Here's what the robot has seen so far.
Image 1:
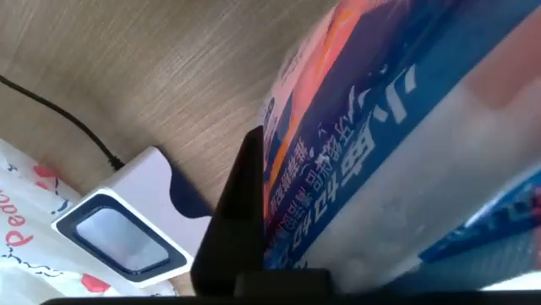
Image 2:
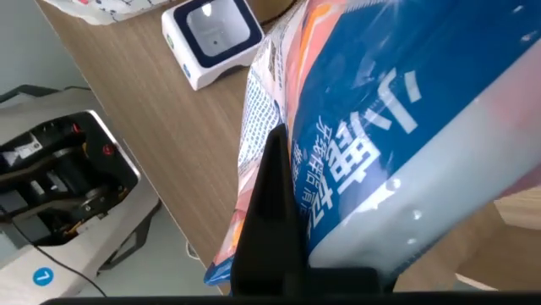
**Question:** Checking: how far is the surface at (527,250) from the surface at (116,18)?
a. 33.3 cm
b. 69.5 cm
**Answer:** b.

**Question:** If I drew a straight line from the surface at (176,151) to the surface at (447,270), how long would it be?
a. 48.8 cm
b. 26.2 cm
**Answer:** a.

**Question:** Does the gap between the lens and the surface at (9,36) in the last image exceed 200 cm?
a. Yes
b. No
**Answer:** b.

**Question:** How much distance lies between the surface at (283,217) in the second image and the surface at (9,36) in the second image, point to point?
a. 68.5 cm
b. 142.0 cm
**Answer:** b.

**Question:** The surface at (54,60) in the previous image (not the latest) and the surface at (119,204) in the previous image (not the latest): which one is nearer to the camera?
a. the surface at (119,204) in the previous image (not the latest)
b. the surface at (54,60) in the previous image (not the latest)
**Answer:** a.

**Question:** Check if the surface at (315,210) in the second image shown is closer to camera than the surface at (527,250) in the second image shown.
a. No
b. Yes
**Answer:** b.

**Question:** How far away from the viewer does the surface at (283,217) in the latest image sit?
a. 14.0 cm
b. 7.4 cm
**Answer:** b.

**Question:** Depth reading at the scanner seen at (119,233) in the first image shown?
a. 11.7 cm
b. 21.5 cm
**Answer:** b.

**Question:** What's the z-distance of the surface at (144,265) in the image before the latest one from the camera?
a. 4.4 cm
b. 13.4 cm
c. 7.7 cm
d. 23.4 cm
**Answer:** d.

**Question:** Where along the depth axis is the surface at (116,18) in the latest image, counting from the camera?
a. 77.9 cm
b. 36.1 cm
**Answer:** b.

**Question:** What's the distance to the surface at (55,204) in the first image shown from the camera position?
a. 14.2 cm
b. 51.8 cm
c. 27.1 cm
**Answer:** c.

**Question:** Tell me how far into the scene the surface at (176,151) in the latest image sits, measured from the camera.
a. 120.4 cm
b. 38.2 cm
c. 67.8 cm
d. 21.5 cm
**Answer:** b.

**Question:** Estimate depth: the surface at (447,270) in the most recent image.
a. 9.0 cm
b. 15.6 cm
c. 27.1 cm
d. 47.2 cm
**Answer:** d.

